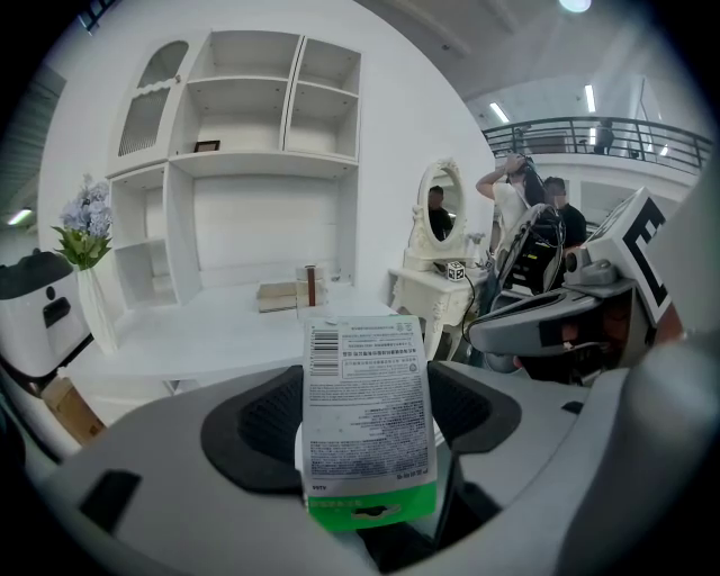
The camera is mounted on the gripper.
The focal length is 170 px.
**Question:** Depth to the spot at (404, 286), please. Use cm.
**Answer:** 102.4 cm

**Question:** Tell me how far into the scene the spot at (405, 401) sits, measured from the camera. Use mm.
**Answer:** 77 mm

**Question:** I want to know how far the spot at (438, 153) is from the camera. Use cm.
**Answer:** 102.3 cm

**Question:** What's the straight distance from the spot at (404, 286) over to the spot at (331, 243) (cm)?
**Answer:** 50.3 cm

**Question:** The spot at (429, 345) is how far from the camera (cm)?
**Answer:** 85.5 cm

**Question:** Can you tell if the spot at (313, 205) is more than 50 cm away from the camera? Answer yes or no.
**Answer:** yes

